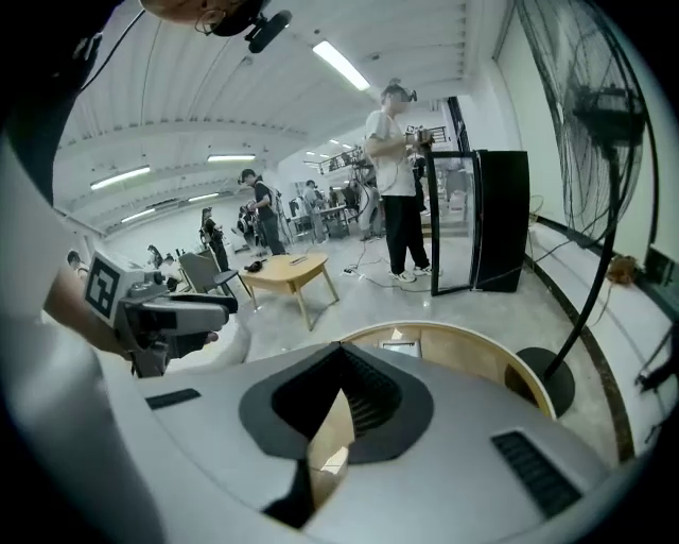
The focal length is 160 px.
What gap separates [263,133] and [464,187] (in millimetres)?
3800

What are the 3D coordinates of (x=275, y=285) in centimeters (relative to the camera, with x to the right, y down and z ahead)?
(-50.5, 14.5, 113.0)

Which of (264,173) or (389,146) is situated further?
(264,173)

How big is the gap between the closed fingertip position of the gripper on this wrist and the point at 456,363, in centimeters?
42.8

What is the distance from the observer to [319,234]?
3932mm

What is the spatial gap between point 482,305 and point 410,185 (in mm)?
1077

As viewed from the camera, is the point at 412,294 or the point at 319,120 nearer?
the point at 412,294

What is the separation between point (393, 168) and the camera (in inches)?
42.55

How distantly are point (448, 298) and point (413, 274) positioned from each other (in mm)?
473

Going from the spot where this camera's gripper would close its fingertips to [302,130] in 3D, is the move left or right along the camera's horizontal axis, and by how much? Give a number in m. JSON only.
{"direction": "left", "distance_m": 0.992}

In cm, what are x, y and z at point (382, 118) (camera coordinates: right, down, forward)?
(28.6, -107.3, 90.3)

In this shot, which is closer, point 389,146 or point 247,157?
point 389,146

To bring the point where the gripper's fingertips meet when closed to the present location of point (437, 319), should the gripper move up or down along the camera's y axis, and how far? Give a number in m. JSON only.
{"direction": "down", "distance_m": 0.322}

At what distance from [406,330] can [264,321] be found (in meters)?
1.415

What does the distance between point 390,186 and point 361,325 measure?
3.571ft

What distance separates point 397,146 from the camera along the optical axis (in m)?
0.967

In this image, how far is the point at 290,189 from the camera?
4.703 metres

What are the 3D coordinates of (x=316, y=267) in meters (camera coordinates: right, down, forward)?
(-0.192, 0.011, 1.147)

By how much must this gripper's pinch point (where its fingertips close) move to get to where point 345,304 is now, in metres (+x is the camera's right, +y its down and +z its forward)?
(0.026, 0.300, 1.327)

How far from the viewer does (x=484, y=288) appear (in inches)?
42.18

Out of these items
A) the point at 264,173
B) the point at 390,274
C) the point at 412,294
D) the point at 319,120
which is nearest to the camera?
the point at 412,294

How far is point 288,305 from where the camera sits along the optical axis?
1.609m

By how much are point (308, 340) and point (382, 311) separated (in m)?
0.615

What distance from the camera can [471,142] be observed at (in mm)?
2537

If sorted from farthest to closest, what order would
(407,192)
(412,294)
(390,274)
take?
(390,274), (412,294), (407,192)

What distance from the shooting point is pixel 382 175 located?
3.767 feet

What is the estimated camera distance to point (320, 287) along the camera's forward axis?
182.7cm
